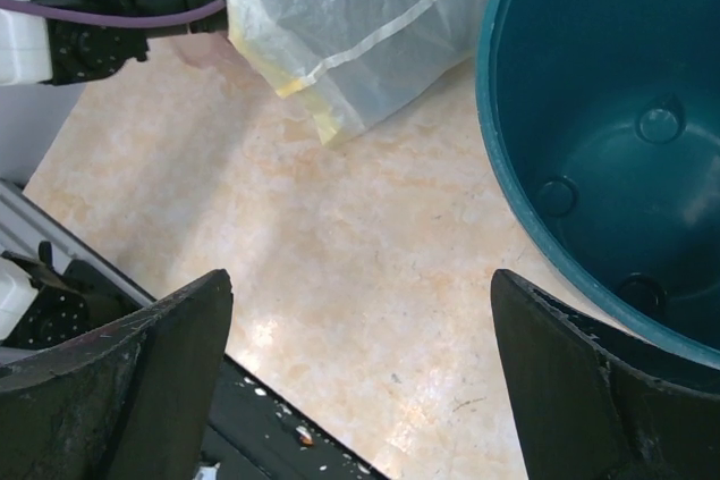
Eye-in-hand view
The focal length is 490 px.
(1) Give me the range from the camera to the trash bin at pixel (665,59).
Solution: Somewhere near 14.8 inches.
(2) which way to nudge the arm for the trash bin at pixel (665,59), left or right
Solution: I'm going with right.
